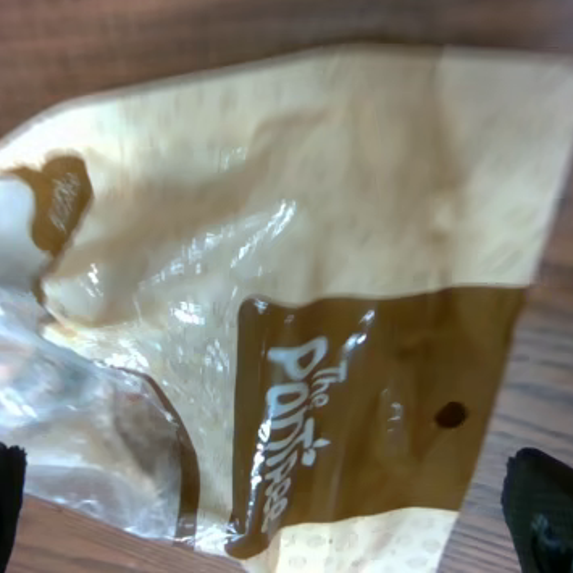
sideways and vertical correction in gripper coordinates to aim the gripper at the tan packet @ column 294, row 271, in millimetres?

It's 5 millimetres right and 30 millimetres up in the gripper's frame.

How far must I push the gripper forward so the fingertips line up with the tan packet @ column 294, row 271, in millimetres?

22 millimetres along the approach axis.

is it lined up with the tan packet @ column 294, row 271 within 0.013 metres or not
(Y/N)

N

